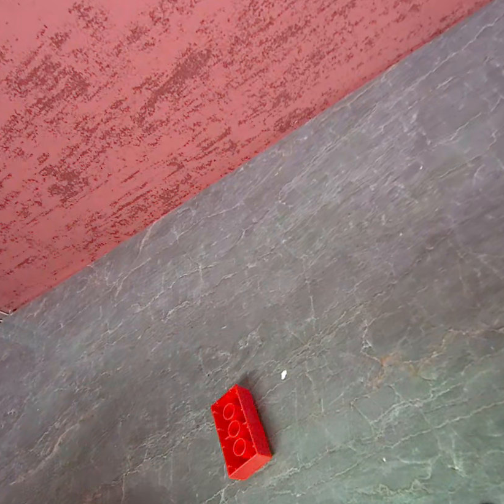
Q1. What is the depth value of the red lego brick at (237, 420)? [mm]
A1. 347 millimetres

